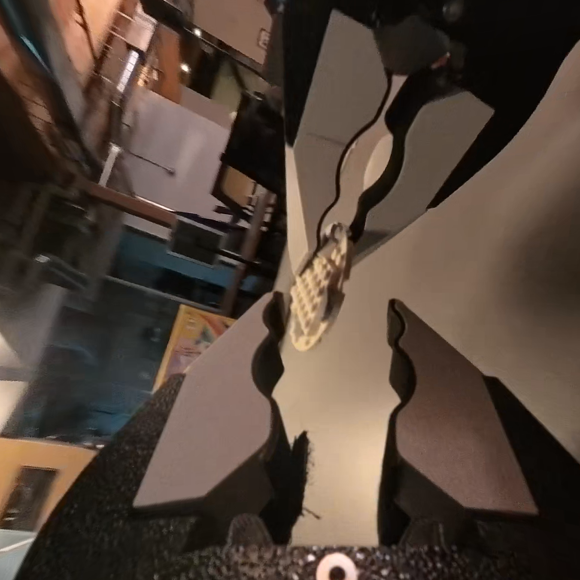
Operator: I'd like the distance from the camera to the point at (21, 237).
a) 8336 mm
b) 4742 mm
Robot: b
Operator: Depth of the point at (445, 77) from the viewer?
a) 230 mm
b) 695 mm
c) 400 mm
d) 132 mm
Robot: d
Operator: Compute the depth of the point at (408, 371) in camera coordinates.
a) 90 mm
b) 47 mm
Robot: a
Operator: Given 7900 mm, is the point at (30, 120) nearer the camera than that?
a) No
b) Yes
Robot: b
Operator: Tell me the distance from the camera to the point at (525, 434).
a) 132 mm
b) 66 mm
Robot: b
Operator: Of the point at (70, 495) and the point at (435, 89), which lies nearer to the camera?
a) the point at (435, 89)
b) the point at (70, 495)
Robot: b
Operator: For the log: distance between the point at (21, 237) and the point at (408, 371)?
a) 1248 mm
b) 586 mm
c) 2658 mm
d) 5665 mm
Robot: d
